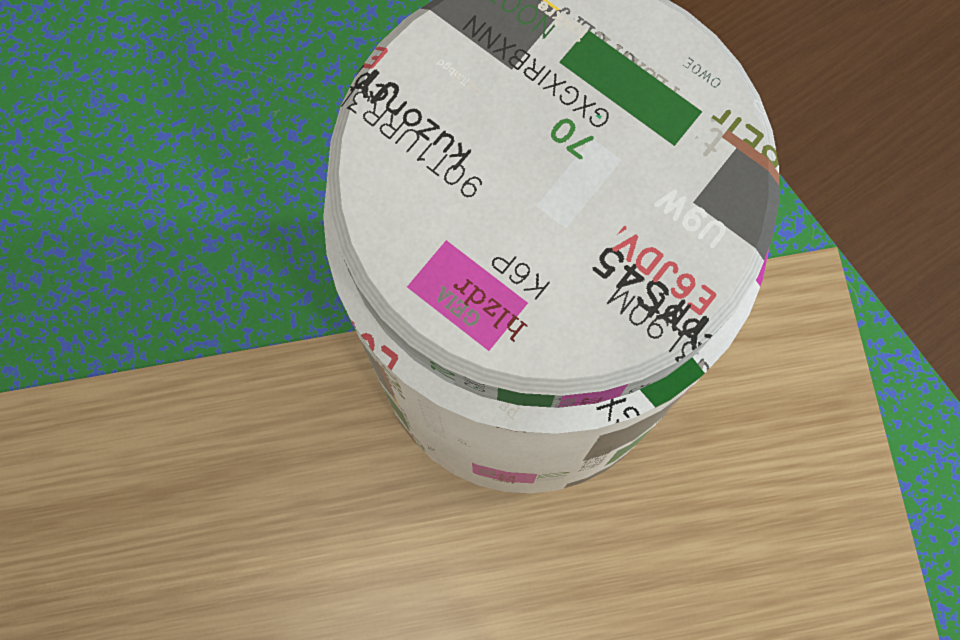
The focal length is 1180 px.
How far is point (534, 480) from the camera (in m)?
0.257
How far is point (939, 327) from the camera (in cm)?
117.2
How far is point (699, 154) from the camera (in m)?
0.175
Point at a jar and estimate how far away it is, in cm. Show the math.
Pixel: (547, 226)
Endpoints: (326, 246), (769, 246)
Apparent size = 769 - 326 = 443 px
True size ≈ 7.0 cm
Depth = focal length × true size / apparent size = 1180 × 7.0 / 443 = 18.6 cm
